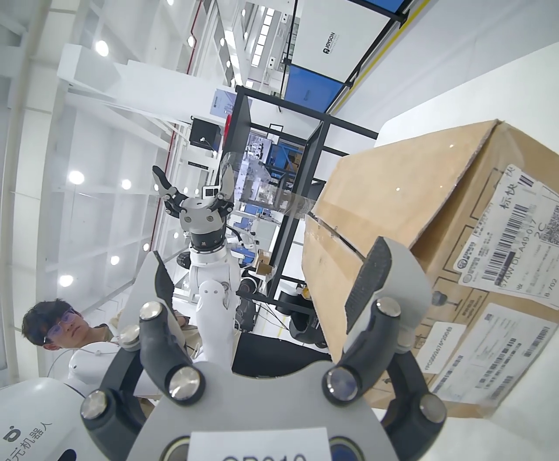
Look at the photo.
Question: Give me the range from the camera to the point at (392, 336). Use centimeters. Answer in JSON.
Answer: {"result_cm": 6.7}

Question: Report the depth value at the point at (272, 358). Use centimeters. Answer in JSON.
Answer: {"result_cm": 81.5}

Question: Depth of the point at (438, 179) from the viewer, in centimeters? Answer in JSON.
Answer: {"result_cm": 14.7}

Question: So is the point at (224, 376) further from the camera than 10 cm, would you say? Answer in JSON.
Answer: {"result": false}

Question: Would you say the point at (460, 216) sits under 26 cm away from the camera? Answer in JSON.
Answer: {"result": true}

